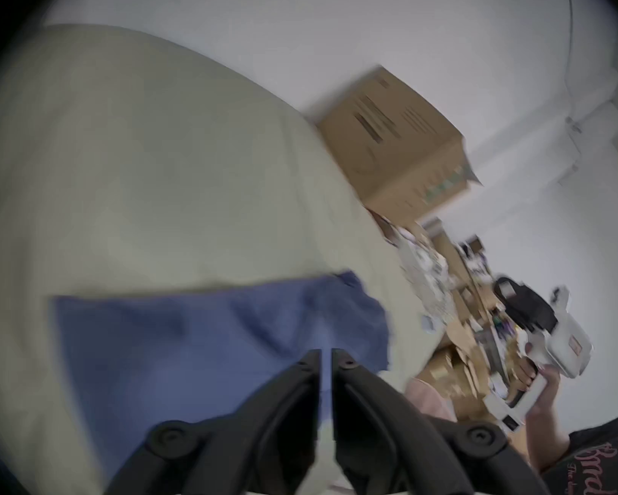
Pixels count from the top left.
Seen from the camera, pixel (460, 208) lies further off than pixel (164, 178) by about two hundred three centimetres.
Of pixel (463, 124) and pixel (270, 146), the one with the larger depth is pixel (463, 124).
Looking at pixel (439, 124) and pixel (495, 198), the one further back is pixel (495, 198).
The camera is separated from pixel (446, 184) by eighty-one centimetres.
